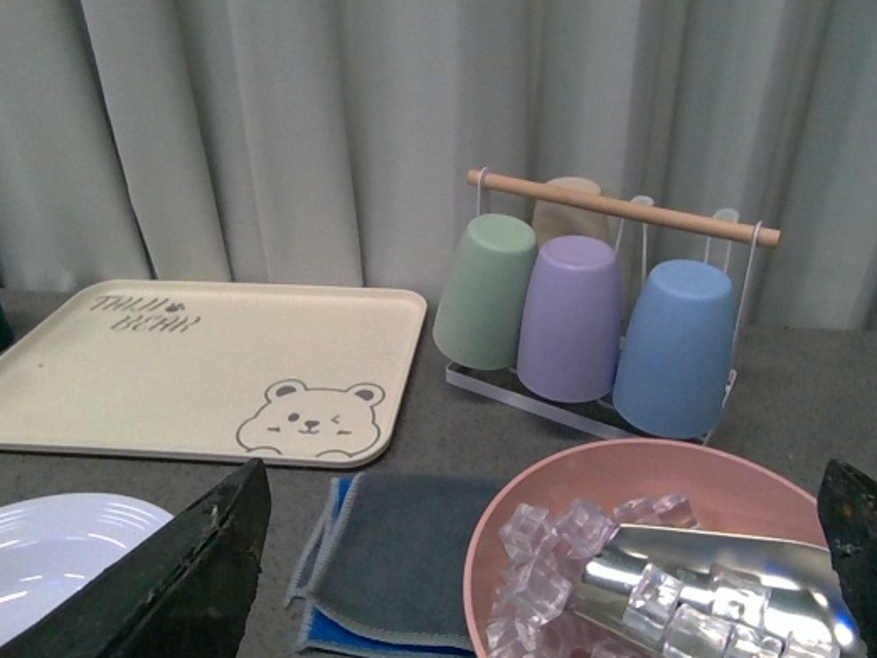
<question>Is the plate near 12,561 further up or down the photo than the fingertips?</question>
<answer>down</answer>
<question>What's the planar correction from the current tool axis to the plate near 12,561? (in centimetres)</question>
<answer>left by 29.5, down by 26.2</answer>
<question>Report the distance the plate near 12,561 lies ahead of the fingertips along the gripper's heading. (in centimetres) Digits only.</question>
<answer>20.6</answer>
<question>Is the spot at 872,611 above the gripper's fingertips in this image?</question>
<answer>no</answer>
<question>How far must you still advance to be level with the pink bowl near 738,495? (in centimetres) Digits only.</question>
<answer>20.3</answer>
